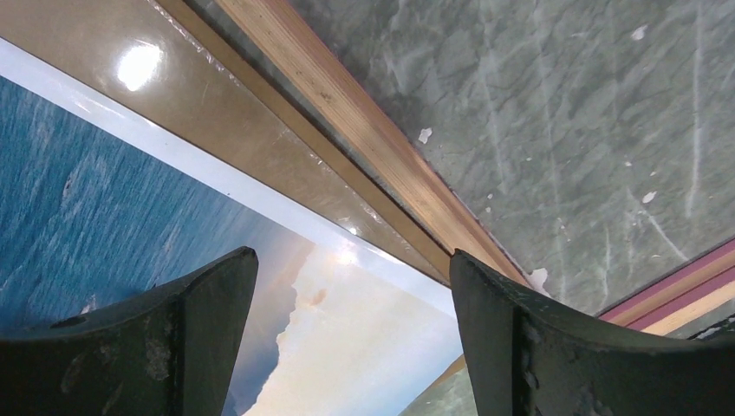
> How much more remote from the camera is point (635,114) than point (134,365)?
about 0.125 m
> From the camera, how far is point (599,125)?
about 0.199 m
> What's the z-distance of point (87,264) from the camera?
about 0.217 m
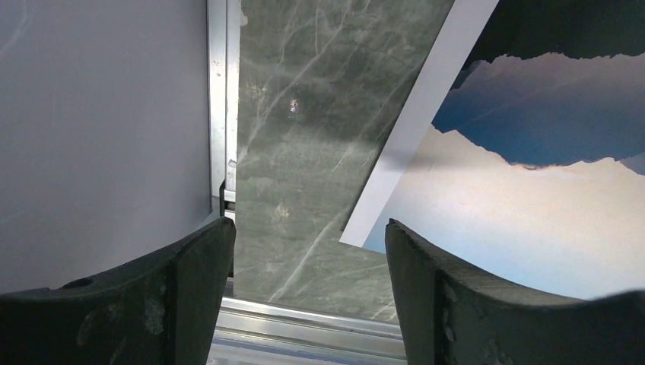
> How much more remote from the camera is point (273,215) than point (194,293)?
about 0.102 m
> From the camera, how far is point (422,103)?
about 0.157 m
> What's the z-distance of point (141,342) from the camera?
about 0.074 m
